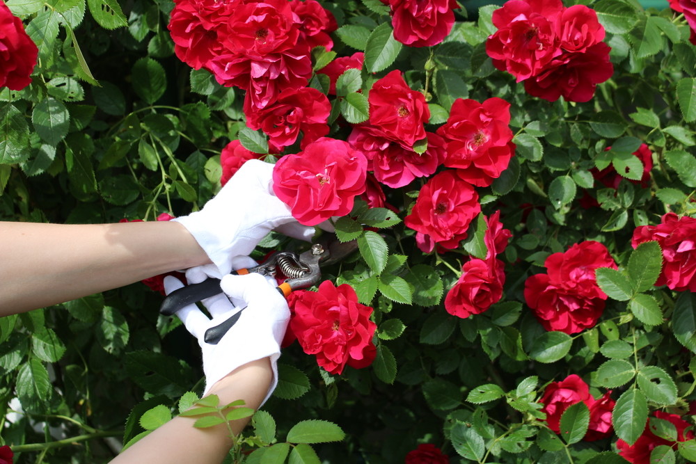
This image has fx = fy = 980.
Find the real distance, not the image one, between the green leaf @ 315,432 and the pruning shears @ 272,267. A rough figure will do. -> around 0.20m
I'd like to know how much farther the white glove @ 241,216 is than the green leaf @ 315,432 from where the camera is. A rough figure will do. -> around 0.13m
If you stretched a string from the red rose @ 320,180 straight to the point at 556,122, how long would it be? A rough figure will do. -> around 0.30m
How far off is the red rose @ 320,180 from whoever took this picture? A rough figure will do. -> around 0.88m
what is distance of the pruning shears @ 272,267 to the camera
A rough figure will do. -> around 0.93m
How far does the point at 556,122 lie from the point of view of this shot? A rough figure will do. -> around 1.04m
